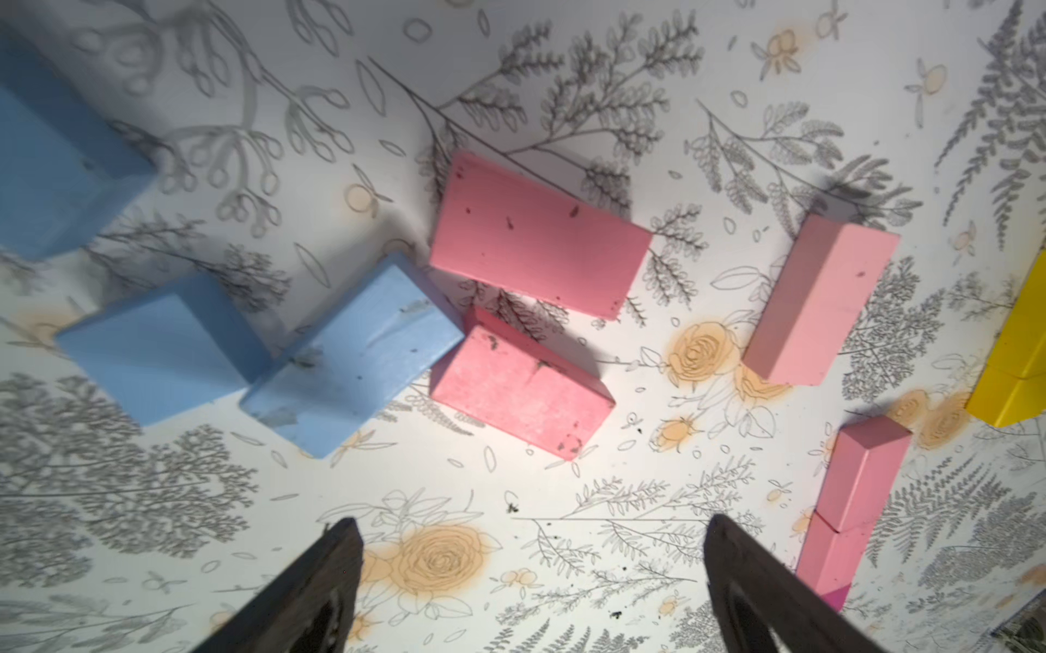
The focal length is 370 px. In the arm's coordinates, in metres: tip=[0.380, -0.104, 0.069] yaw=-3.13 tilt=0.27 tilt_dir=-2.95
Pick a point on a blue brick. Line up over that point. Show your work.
Blue brick: pixel (390, 330)
Spot straight below the gripper: (500, 435)
Offset right in the picture: about -0.031 m
Offset up in the picture: about 0.041 m
Picture right, in the arm's axes = (cos(yaw), sin(yaw)) = (cos(-3.13), sin(-3.13)) = (-1.000, -0.012)
Picture up, in the arm's axes = (-sin(yaw), cos(yaw)) = (0.012, -1.000)
Move = offset right * picture right + offset up * picture up = -0.031 * (-1.000, -0.012) + 0.041 * (0.012, -1.000) = (0.031, -0.041) m
Target = tip + move = (0.380, -0.104) + (0.031, -0.041) = (0.411, -0.145) m
Length of the move = sqrt(0.031^2 + (-0.041)^2) = 0.051 m
Already lined up (within 0.02 m)? 0.051 >= 0.02, so no
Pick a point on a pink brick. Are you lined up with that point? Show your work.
Pink brick: pixel (503, 379)
Spot straight below the gripper: (500, 435)
Offset right in the picture: about 0.001 m
Offset up in the picture: about 0.021 m
Picture right, in the arm's axes = (cos(yaw), sin(yaw)) = (cos(-3.13), sin(-3.13)) = (-1.000, -0.012)
Picture up, in the arm's axes = (-sin(yaw), cos(yaw)) = (0.012, -1.000)
Move = offset right * picture right + offset up * picture up = 0.001 * (-1.000, -0.012) + 0.021 * (0.012, -1.000) = (-0.001, -0.021) m
Target = tip + move = (0.380, -0.104) + (-0.001, -0.021) = (0.379, -0.125) m
Length of the move = sqrt((-0.001)^2 + (-0.021)^2) = 0.021 m
Lined up (within 0.02 m)? 0.021 >= 0.02, so no
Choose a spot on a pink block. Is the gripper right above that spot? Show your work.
Pink block: pixel (521, 239)
Spot straight below the gripper: (500, 435)
Offset right in the picture: about 0.007 m
Offset up in the picture: about 0.064 m
Picture right, in the arm's axes = (cos(yaw), sin(yaw)) = (cos(-3.13), sin(-3.13)) = (-1.000, -0.012)
Picture up, in the arm's axes = (-sin(yaw), cos(yaw)) = (0.012, -1.000)
Move = offset right * picture right + offset up * picture up = 0.007 * (-1.000, -0.012) + 0.064 * (0.012, -1.000) = (-0.006, -0.064) m
Target = tip + move = (0.380, -0.104) + (-0.006, -0.064) = (0.374, -0.168) m
Length of the move = sqrt((-0.006)^2 + (-0.064)^2) = 0.064 m
Lined up (within 0.02 m)? 0.064 >= 0.02, so no
